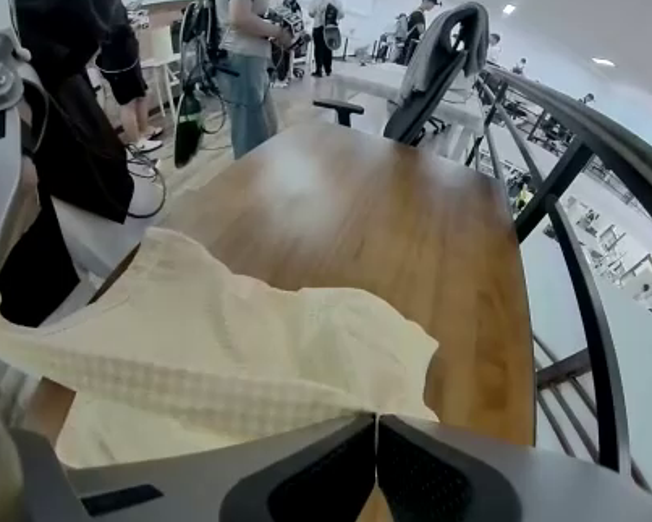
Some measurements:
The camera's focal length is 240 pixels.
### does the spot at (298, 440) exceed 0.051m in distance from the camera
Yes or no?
yes

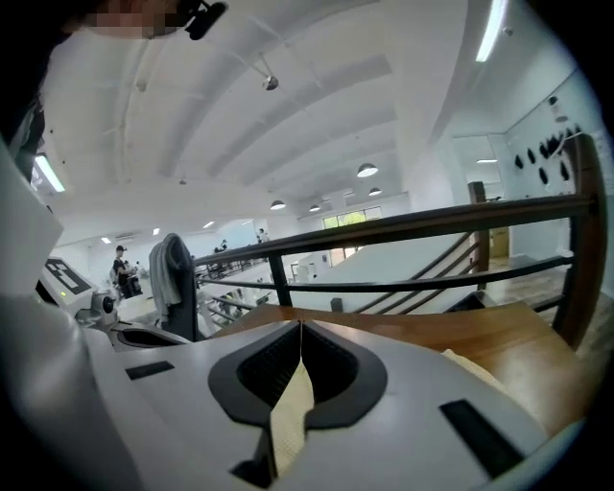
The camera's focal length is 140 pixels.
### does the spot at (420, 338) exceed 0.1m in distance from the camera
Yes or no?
yes

